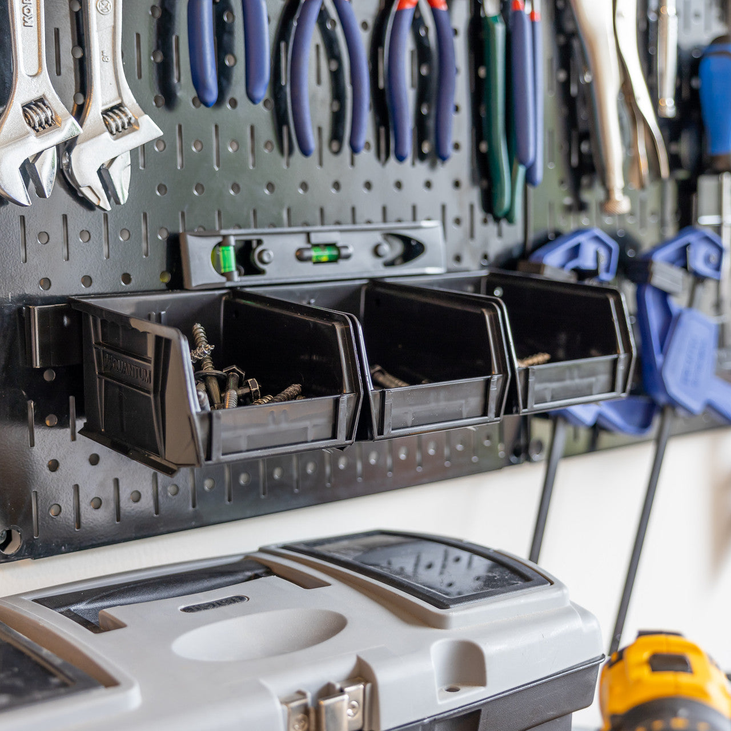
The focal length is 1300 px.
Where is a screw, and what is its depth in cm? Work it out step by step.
Pixel: (207, 364)
Endpoints: (196, 322), (217, 407)
Span in pixels = sqrt((217 - 196)^2 + (407 - 322)^2) = 88 px
Real span: about 5.4 cm
Distance = focal length * real span / span in pixels = 1300 * 5.4 / 88 = 79.8 cm
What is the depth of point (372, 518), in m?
0.997
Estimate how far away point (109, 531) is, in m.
0.853
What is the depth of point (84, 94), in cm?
81.6
